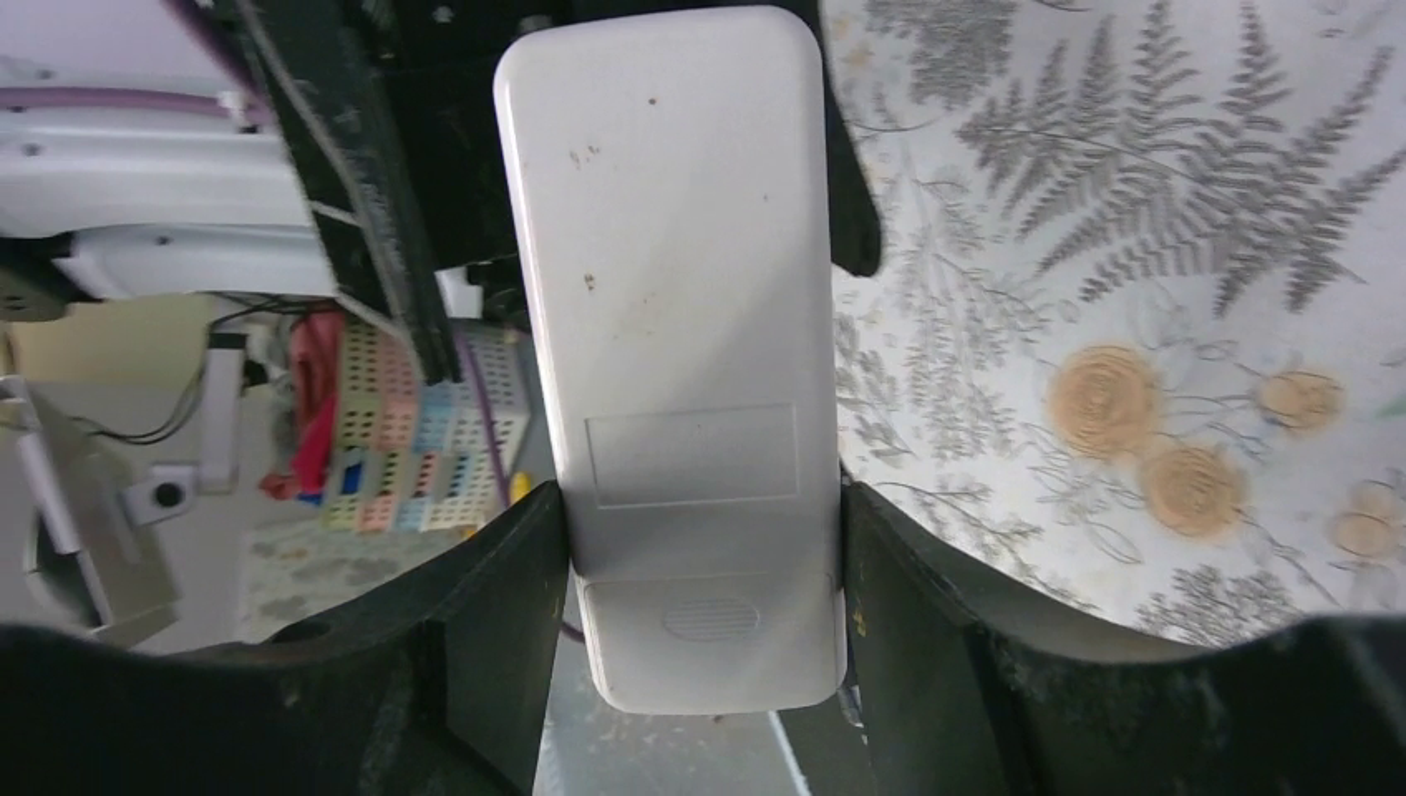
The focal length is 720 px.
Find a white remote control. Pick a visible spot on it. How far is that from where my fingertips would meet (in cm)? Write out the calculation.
Where the fingertips would meet: at (705, 494), depth ≈ 14.9 cm
White remote control: at (660, 111), depth ≈ 11.3 cm
Forward = object depth - fingertip depth = 11.3 - 14.9 = -3.6 cm
Right of the fingertips ≈ -0.7 cm
Down from the fingertips ≈ -6.5 cm
Straight-line distance = √(forward² + right² + down²) = √((-3.6)² + (-0.7)² + (-6.5)²) = 7.5 cm
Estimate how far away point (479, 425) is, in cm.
77.3
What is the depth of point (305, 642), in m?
0.067
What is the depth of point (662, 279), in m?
0.121
